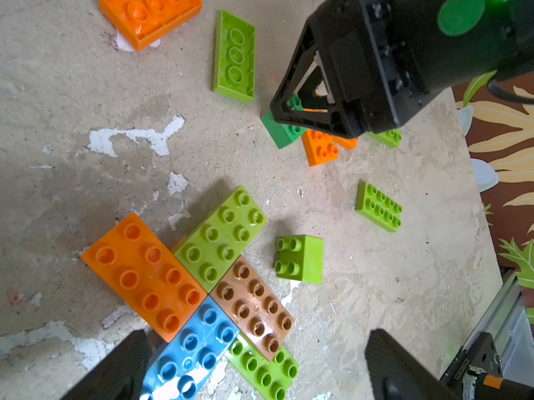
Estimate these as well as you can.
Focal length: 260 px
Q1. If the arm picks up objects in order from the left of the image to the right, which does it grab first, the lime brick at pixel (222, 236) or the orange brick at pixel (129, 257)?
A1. the orange brick

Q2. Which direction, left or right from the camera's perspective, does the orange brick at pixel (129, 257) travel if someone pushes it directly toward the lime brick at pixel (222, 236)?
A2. right

